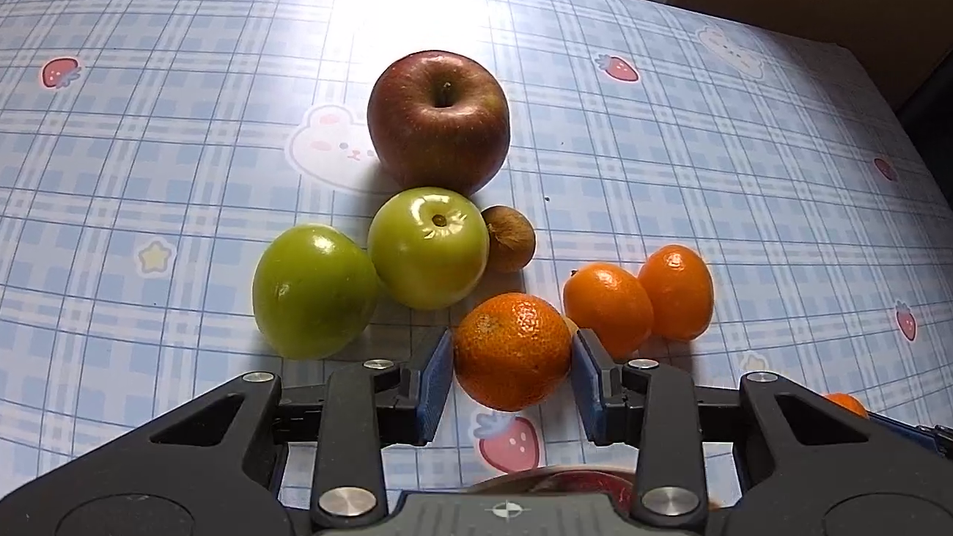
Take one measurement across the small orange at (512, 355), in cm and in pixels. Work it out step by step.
True span ≈ 3.3 cm
Edge pixels: (512, 292), (512, 410)
Span in the image = 410 − 292 = 118 px
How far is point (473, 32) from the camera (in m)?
0.337
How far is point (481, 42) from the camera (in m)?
0.333
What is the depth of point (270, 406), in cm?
8.5
